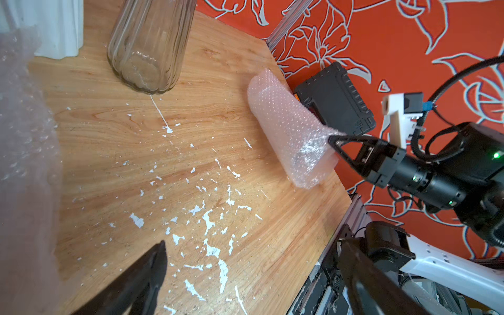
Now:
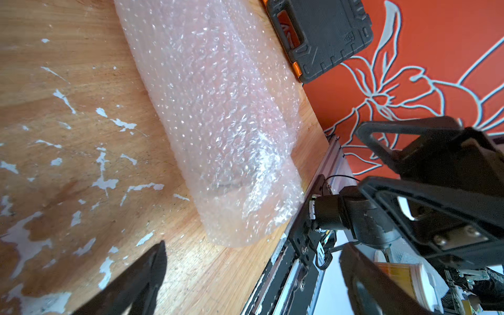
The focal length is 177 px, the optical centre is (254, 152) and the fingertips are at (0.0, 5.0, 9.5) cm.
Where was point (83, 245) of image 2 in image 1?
[223, 229]
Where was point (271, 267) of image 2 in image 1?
[309, 283]
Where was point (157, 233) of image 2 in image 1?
[249, 233]
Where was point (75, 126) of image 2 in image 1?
[221, 174]
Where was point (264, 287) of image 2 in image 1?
[305, 296]
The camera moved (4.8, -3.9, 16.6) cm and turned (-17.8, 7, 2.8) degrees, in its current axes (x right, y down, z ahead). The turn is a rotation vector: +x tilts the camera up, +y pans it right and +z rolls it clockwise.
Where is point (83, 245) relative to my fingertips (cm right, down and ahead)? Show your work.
Same point in image 1: (223, 229)
Lens distortion: small
Without the rotation = (223, 229) rotated by (17.8, -7, -2.8) degrees = (206, 173)
Disparity in x = 206 - 83 = 123 px
Pixels from centre = 206 - 254 = -48 px
Depth = (focal length · move right - pixels from centre · move ahead) / disparity = (177 · 4.8 - (-48) · 16.6) / 123 = (849.6 - (-796.8)) / 123 = 1646.4 / 123 = 13.4 cm
Right of the camera ≈ -13.1 cm
Down from the camera ≈ 6.7 cm
Offset = (right, down, depth) - fingertips = (-13.1, 6.7, 13.4) - (0.0, 5.0, 9.5) = (-13.1, 1.7, 3.9) cm
If I closed now, would that point be between the fingertips? no
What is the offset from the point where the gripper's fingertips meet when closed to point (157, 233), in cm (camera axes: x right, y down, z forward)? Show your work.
Same point in image 1: (249, 233)
Lens distortion: small
Without the rotation = (249, 233) rotated by (17.8, -7, -2.8) degrees = (231, 174)
Disparity in x = 231 - 157 = 74 px
Pixels from centre = 231 - 254 = -23 px
Depth = (focal length · move right - pixels from centre · move ahead) / disparity = (177 · 4.8 - (-23) · 16.6) / 74 = (849.6 - (-381.8)) / 74 = 1231.4 / 74 = 16.6 cm
Right of the camera ≈ -9.1 cm
Down from the camera ≈ 7.1 cm
Offset = (right, down, depth) - fingertips = (-9.1, 7.1, 16.6) - (0.0, 5.0, 9.5) = (-9.1, 2.1, 7.1) cm
If I closed now, would that point be between the fingertips? no
